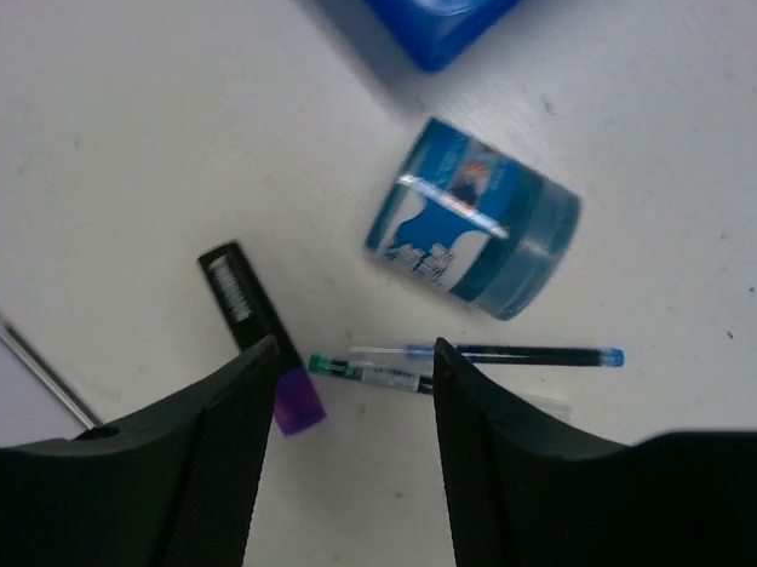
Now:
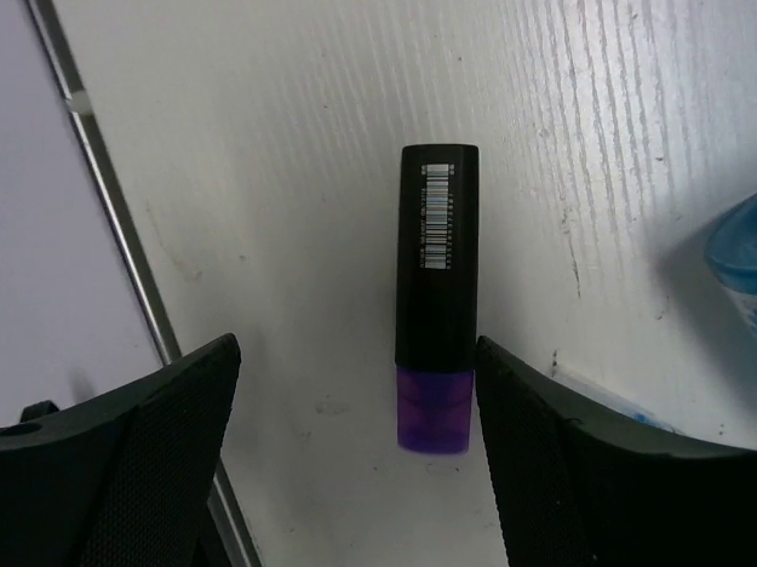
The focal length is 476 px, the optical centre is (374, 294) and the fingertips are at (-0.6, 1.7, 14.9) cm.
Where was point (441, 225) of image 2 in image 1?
[235, 290]
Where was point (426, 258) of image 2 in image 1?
[237, 315]
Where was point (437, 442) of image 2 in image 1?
[307, 419]
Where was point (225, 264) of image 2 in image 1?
[132, 380]
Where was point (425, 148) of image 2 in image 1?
[208, 254]
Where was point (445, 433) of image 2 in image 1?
[309, 411]
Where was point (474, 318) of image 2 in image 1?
[285, 333]
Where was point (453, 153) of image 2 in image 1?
[223, 248]
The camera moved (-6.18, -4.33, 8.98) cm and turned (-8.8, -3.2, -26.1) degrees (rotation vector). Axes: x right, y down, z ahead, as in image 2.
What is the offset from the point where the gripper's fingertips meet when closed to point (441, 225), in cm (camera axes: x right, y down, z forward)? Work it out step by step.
In image 1: (235, 290)
Lens distortion: small
With the camera's turn undone = (235, 290) rotated by (8.8, 3.2, 26.1) degrees = (292, 163)
Shift in x = 292 − 441 = -149 px
Pixels from centre = 292 − 374 = -82 px
Depth = (focal length × move right − pixels from centre × move ahead) / shift = (476 × (-6.18) − (-82) × 8.98) / (-149) = (-2941.68 − (-736.36)) / (-149) = -2205.32 / (-149) = 14.8 cm
Right of the camera = (x − centre x) × depth / focal length = (441 − 374) × 14.8 / 476 = 2.1 cm
Down from the camera = (y − centre y) × depth / focal length = (225 − 294) × 14.8 / 476 = -2.1 cm
From the fingertips = (right, down, depth) − fingertips = (2.1, -2.1, 14.8) − (-0.6, 1.7, 14.9) = (2.7, -3.8, -0.1) cm
Between the fingers? no
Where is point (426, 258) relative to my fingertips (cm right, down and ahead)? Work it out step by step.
In image 1: (237, 315)
Lens distortion: small
With the camera's turn undone = (237, 315) rotated by (8.8, 3.2, 26.1) degrees = (284, 188)
Shift in x = 284 − 426 = -142 px
Pixels from centre = 284 − 374 = -90 px
Depth = (focal length × move right − pixels from centre × move ahead) / shift = (476 × (-6.18) − (-90) × 8.98) / (-142) = (-2941.68 − (-808.2)) / (-142) = -2133.48 / (-142) = 15.0 cm
Right of the camera = (x − centre x) × depth / focal length = (426 − 374) × 15.0 / 476 = 1.6 cm
Down from the camera = (y − centre y) × depth / focal length = (258 − 294) × 15.0 / 476 = -1.1 cm
From the fingertips = (right, down, depth) − fingertips = (1.6, -1.1, 15.0) − (-0.6, 1.7, 14.9) = (2.2, -2.8, 0.1) cm
Between the fingers? no
